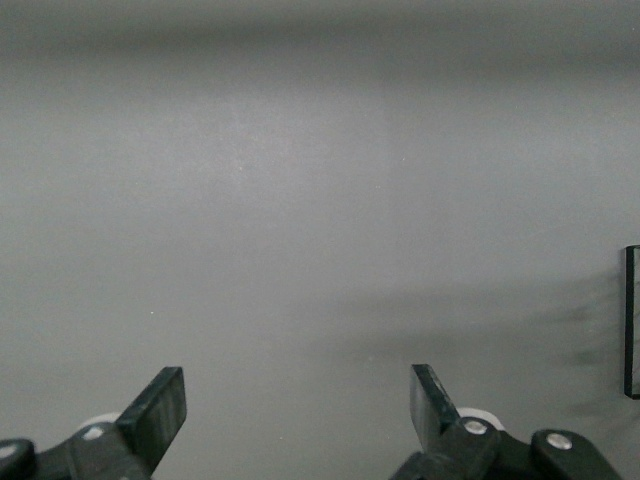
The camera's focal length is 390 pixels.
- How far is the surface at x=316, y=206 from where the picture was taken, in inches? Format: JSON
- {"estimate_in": 21.6}
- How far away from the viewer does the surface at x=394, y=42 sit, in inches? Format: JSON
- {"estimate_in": 20.8}
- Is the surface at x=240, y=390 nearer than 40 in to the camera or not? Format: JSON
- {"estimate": true}
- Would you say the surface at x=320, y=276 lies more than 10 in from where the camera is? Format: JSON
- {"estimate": true}
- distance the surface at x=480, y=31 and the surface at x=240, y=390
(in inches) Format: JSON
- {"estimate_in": 24.2}
